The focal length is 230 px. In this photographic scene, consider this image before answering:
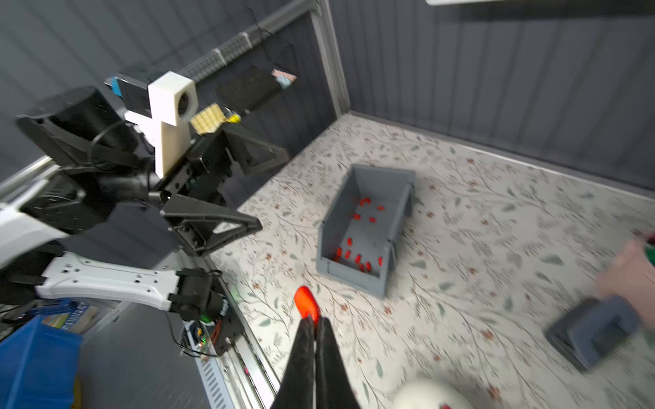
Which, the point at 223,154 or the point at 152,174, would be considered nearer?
the point at 152,174

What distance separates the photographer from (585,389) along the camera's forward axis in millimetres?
320

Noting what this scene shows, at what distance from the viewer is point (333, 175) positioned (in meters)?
0.74

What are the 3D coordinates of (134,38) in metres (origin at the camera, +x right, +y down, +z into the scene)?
(-0.405, -0.336, 0.506)

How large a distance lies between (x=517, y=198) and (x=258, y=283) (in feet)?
2.07

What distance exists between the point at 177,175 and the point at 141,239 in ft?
2.08

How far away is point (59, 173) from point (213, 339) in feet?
1.42

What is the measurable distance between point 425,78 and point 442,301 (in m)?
0.55

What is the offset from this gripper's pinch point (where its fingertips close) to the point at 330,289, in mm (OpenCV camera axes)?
(28, 136, 425)

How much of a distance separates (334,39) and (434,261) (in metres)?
0.73

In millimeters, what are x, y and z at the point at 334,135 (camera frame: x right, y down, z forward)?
(63, -232, 872)

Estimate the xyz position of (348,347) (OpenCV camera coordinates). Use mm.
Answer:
(10, 45, 76)

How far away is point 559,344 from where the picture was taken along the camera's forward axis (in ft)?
1.13

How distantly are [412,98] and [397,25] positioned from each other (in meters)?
0.19

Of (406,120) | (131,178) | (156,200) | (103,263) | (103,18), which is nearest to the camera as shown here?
(156,200)

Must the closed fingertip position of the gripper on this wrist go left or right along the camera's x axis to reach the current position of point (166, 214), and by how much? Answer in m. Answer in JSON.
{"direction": "left", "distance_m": 0.122}

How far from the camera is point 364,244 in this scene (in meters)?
0.56

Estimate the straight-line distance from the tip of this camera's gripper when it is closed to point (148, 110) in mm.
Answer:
199

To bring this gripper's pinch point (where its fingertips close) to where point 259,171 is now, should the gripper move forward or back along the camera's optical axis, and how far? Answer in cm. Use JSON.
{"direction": "forward", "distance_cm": 19.4}

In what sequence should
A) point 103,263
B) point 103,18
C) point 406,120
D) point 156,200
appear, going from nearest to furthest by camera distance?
point 156,200
point 103,263
point 103,18
point 406,120

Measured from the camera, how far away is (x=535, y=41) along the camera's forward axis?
17.45 inches

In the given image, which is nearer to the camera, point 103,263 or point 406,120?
point 103,263

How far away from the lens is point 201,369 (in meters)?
0.50

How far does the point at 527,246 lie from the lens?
44.5cm

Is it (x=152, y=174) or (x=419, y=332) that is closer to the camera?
(x=152, y=174)

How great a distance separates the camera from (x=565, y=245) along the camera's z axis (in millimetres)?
426

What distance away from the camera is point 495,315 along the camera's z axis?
0.40m
